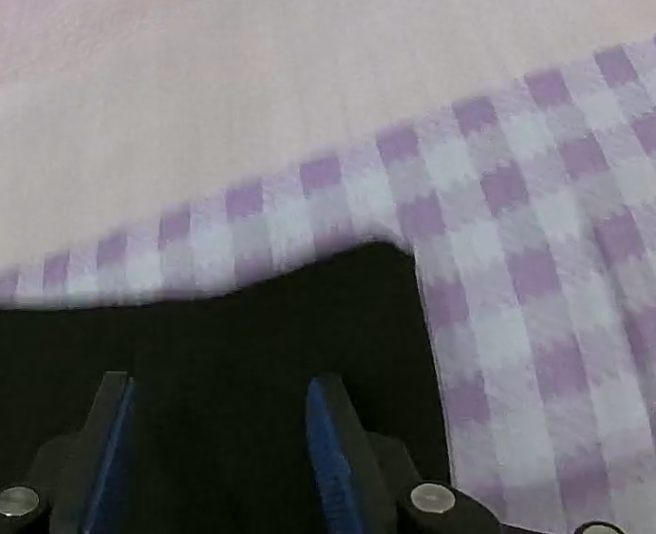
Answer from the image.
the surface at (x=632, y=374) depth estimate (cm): 12.9
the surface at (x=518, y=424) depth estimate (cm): 13.3
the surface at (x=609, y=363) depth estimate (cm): 13.2
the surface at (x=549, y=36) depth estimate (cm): 17.5
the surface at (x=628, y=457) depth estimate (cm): 12.2
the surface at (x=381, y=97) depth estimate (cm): 18.5
